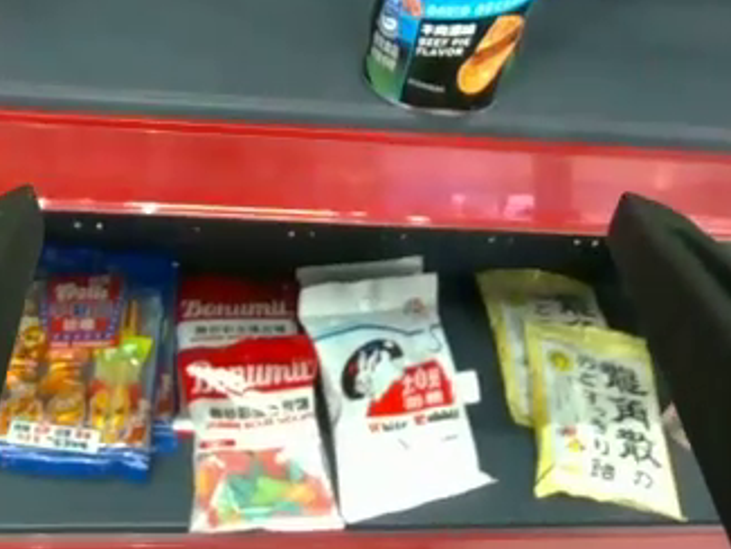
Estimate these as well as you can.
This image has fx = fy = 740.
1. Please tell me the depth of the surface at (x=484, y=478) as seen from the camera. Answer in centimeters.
66.9 centimeters
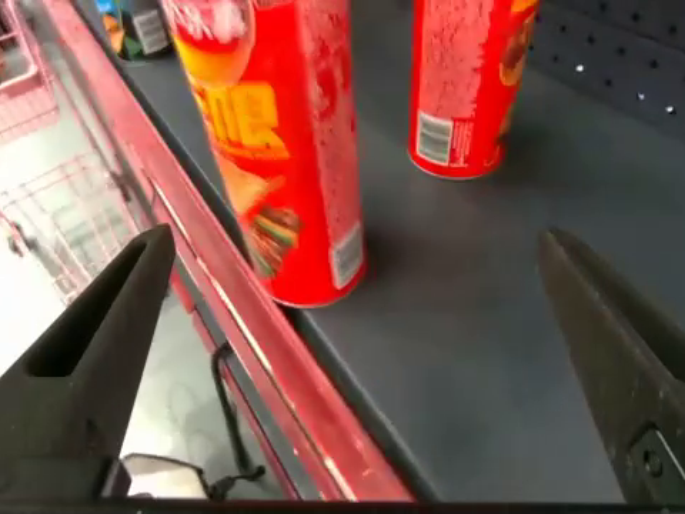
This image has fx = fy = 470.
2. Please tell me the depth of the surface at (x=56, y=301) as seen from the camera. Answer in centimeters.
139.9 centimeters
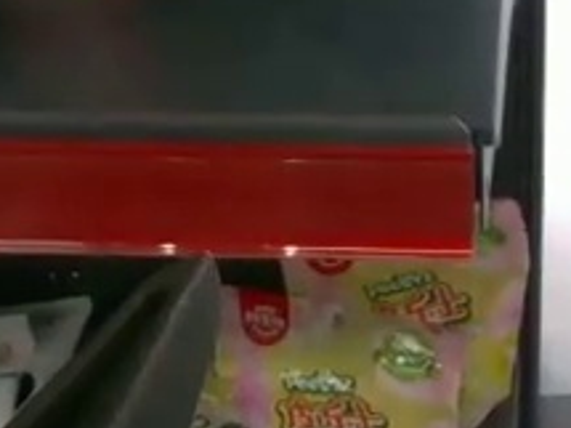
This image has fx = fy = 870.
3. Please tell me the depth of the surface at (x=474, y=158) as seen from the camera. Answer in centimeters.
28.8 centimeters
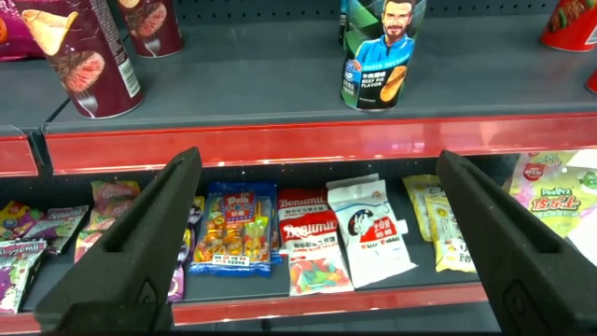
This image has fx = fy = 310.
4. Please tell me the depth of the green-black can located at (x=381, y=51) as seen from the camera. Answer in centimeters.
27.2 centimeters
